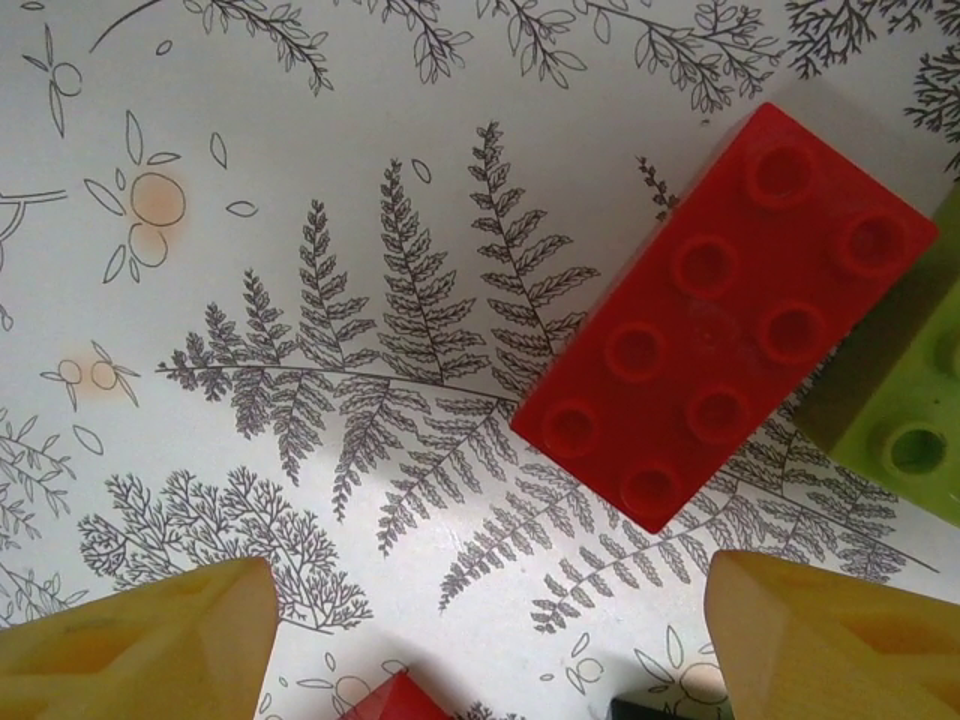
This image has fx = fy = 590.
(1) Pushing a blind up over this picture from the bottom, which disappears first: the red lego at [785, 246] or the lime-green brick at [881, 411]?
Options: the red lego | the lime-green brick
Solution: the lime-green brick
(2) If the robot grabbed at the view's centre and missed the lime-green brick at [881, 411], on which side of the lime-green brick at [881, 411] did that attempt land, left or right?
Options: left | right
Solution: left
